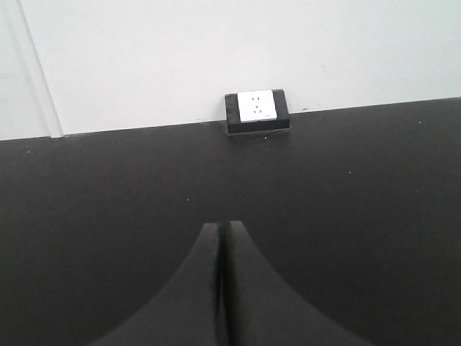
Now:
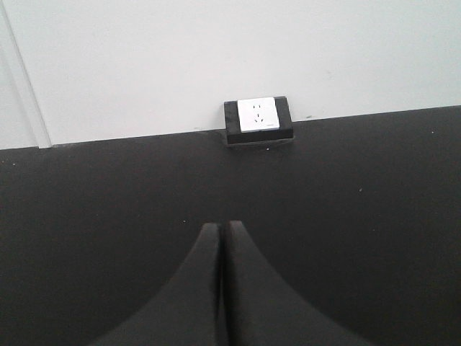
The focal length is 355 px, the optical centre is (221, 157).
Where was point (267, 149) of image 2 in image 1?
[265, 138]
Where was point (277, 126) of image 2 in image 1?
[275, 117]
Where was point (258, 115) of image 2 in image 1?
[256, 107]
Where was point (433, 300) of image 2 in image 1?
[409, 264]
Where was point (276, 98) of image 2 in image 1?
[274, 91]
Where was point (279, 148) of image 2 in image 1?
[276, 137]
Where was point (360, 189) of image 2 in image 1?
[350, 173]
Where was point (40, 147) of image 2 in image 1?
[52, 137]
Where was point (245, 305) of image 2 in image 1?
on the gripper
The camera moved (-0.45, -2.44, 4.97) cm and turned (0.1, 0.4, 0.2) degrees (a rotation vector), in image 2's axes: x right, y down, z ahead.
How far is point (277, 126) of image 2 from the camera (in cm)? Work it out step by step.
Match in image 1: (275, 117)
Lens distortion: small
Corrected for the turn = (275, 117) rotated by (-0.1, -0.4, -0.2) degrees = (272, 117)
Disparity in y = 117 − 126 = -9 px, too small to triangulate
Estimated depth ≈ 76.0 cm
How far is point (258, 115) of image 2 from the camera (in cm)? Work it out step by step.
Match in image 1: (256, 107)
Lens distortion: small
Corrected for the turn = (256, 107) rotated by (-0.1, -0.4, -0.2) degrees = (253, 108)
Disparity in y = 108 − 115 = -7 px, too small to triangulate
Estimated depth ≈ 77.4 cm
